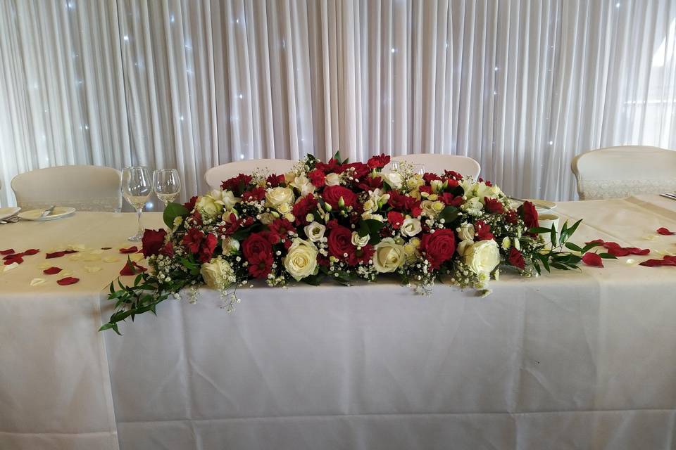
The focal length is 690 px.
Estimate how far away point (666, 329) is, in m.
1.416
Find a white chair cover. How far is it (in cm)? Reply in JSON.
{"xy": [69, 188], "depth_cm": 277.1}
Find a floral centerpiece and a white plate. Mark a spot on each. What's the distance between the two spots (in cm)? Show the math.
Floral centerpiece: at (341, 234), depth ≈ 137.6 cm
White plate: at (51, 216), depth ≈ 219.3 cm
Offset across the image ≈ 91.9 cm
Depth offset = 219.3 − 137.6 = 81.7 cm
Total distance = √(offset across the image² + depth offset²) = √(91.9² + 81.7²) = 123.0 cm
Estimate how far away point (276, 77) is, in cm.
372.5
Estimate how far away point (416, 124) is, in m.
3.766
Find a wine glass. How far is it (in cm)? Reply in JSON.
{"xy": [136, 191], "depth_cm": 175.5}
